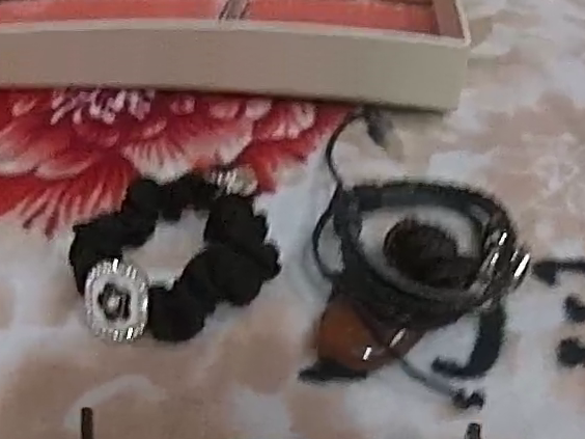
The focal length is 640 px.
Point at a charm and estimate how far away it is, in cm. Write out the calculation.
Location: (118, 295)
Endpoints: (116, 259), (116, 341)
Size in pixels = 341 - 259 = 82 px
Actual size ~ 2.4 cm
Depth = focal length * actual size / size in pixels = 640 * 2.4 / 82 = 18.7 cm
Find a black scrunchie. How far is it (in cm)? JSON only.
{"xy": [233, 262], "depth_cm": 18.9}
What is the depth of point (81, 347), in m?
0.180
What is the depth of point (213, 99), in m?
0.287
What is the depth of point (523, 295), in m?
0.196
